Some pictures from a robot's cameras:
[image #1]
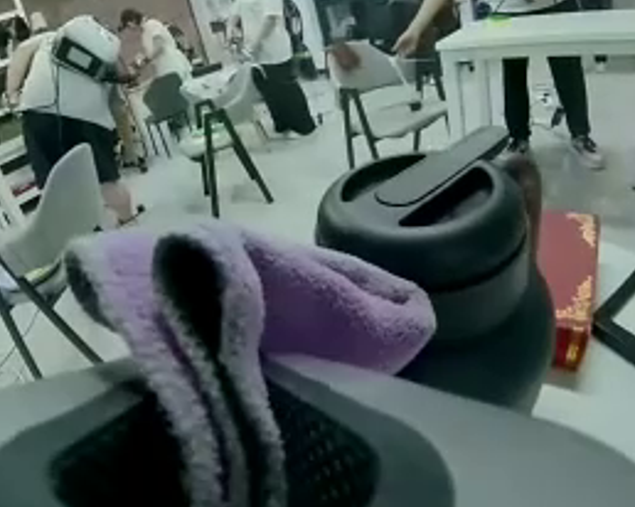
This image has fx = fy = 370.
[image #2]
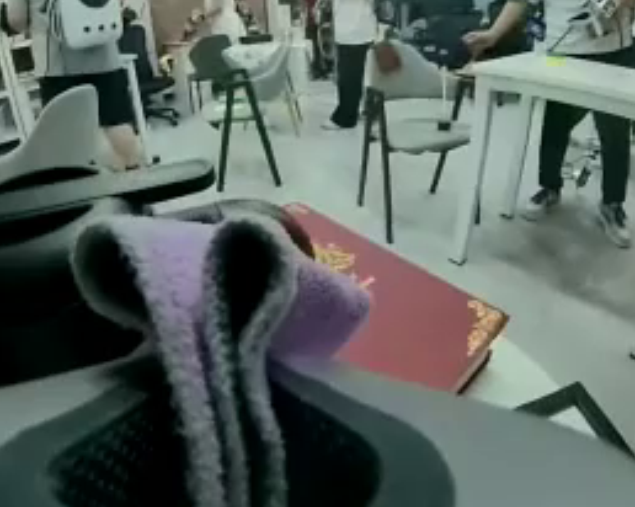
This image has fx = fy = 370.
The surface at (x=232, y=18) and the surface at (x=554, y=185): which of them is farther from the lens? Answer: The surface at (x=232, y=18) lies farther out.
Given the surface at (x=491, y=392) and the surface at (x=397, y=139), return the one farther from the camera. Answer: Farther: the surface at (x=397, y=139)
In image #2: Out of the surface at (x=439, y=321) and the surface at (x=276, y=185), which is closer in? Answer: Going with the surface at (x=439, y=321).
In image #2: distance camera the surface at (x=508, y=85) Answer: Approximately 106 centimetres.
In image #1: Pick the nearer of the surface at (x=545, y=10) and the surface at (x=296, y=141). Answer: The surface at (x=545, y=10).
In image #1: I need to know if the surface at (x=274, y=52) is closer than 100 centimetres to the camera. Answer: Nope
